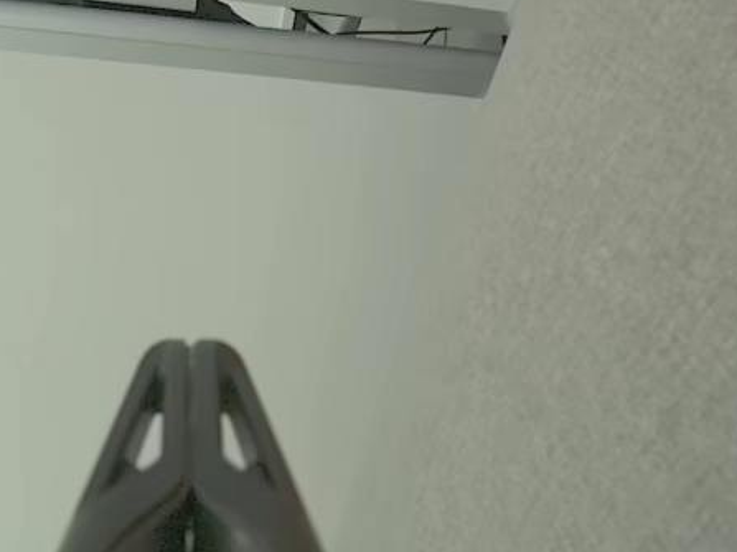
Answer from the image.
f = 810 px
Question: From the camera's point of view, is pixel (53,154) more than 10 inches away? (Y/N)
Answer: Y

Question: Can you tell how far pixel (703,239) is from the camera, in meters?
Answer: 0.215

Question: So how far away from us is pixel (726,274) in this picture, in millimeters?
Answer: 205

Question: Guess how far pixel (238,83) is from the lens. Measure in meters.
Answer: 0.659

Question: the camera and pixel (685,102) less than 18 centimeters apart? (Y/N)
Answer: N

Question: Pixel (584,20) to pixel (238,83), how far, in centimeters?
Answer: 41.0

